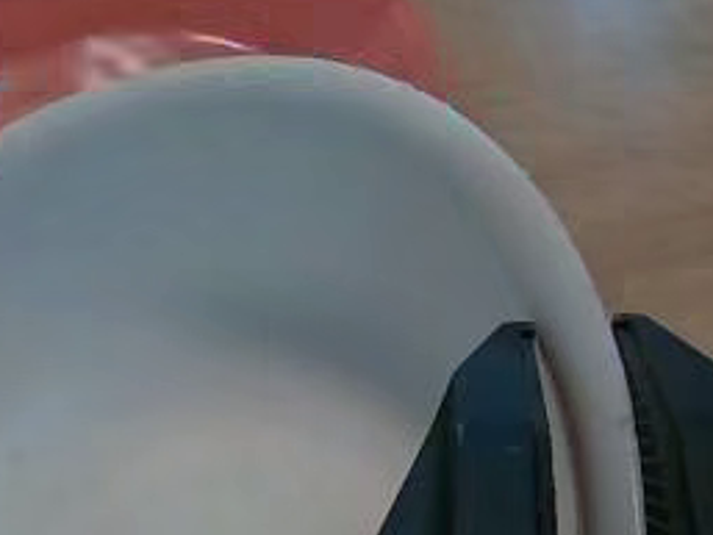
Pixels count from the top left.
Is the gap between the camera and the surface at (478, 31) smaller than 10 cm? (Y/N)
N
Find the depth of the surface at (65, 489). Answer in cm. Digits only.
15.5
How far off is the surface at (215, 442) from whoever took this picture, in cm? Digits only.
15.0
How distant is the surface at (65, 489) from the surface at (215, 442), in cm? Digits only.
2.2
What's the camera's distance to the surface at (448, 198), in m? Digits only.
0.115
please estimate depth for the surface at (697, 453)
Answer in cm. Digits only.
8.0
